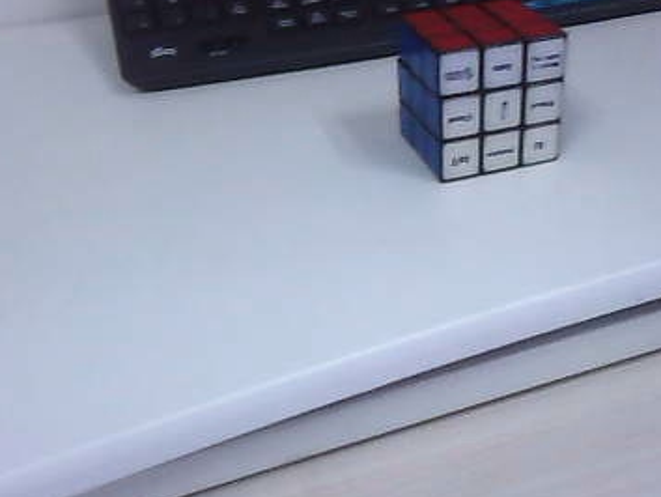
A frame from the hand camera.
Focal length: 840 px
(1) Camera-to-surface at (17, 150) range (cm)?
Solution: 43.7 centimeters.
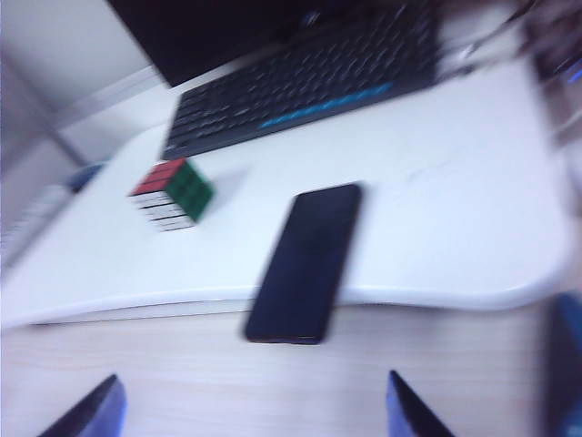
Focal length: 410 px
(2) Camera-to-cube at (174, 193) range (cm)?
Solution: 44.8 centimeters.
